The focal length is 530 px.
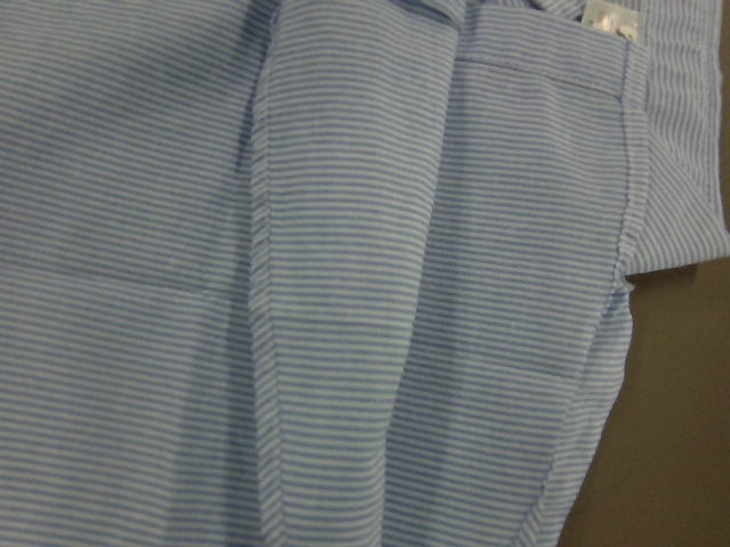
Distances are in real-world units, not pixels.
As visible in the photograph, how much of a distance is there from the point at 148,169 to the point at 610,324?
16.7cm

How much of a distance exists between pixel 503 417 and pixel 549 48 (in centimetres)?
14.0

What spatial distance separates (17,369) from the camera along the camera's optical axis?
0.159 meters

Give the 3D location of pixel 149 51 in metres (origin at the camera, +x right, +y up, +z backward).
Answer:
(-0.073, 0.075, -0.178)

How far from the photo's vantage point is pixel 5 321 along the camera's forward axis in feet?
0.542

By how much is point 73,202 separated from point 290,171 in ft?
0.234

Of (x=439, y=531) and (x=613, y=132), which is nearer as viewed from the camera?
(x=439, y=531)

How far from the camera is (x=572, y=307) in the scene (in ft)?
0.582

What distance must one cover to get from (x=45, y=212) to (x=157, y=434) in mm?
80

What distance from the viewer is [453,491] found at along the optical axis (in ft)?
0.548

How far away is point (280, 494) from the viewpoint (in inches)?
6.00

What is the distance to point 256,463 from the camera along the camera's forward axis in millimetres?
162

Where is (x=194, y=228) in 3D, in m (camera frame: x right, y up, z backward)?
(-0.057, 0.014, -0.174)

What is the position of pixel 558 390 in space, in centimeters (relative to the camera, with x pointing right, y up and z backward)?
(6.3, -3.9, -17.2)

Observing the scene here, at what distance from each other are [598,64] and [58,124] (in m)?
0.196

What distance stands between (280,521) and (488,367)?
0.080 m

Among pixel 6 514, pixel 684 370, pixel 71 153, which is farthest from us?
pixel 684 370

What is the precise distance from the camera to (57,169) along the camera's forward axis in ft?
0.565

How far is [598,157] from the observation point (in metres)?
0.193

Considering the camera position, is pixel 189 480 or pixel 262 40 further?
pixel 262 40

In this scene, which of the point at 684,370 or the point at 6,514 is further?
the point at 684,370

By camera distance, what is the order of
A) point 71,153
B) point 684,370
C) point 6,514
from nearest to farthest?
point 6,514 → point 71,153 → point 684,370

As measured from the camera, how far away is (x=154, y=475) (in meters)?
0.158
